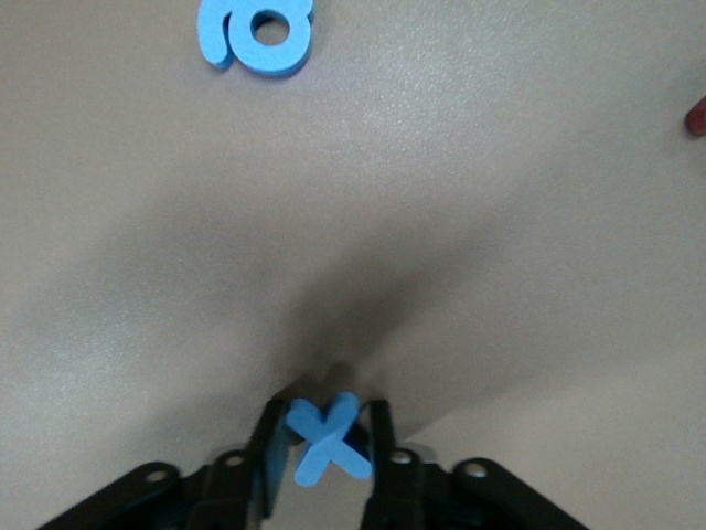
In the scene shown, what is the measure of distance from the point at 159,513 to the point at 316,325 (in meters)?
0.067

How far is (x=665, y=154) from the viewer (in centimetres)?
13.2

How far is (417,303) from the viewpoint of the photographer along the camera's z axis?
0.467 ft

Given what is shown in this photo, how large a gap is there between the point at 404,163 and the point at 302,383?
0.268 ft

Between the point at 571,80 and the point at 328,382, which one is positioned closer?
the point at 571,80

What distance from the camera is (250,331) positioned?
14.5 centimetres

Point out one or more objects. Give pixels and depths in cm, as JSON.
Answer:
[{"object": "blue X-shaped letter", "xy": [327, 438], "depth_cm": 14.2}]

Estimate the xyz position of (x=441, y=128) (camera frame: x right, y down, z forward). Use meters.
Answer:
(0.026, -0.042, 0.131)

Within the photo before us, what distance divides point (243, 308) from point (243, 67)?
7.6cm

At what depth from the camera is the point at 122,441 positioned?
15.4cm

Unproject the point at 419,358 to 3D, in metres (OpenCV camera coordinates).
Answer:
(0.022, 0.031, 0.146)

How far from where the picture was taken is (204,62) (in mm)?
127

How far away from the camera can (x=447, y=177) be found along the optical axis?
13.4 cm

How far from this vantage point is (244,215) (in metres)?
0.137

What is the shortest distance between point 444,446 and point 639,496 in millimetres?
76

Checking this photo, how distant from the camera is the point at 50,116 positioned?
131 mm
